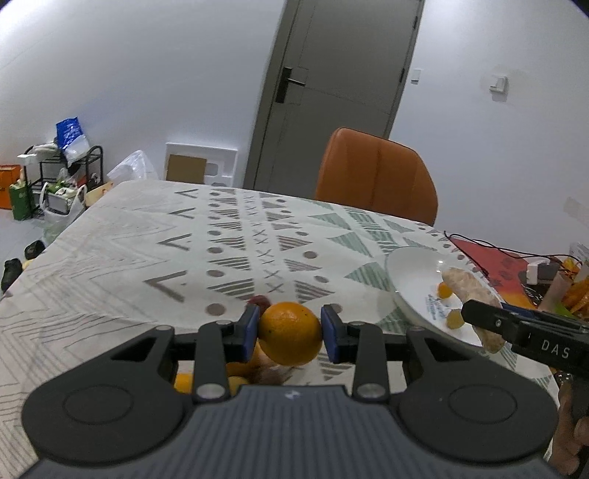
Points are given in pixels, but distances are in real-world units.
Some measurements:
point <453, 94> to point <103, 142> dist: 210.0cm
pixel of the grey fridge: Not in frame
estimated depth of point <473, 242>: 65.1cm
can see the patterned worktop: Yes
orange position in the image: <289, 333>
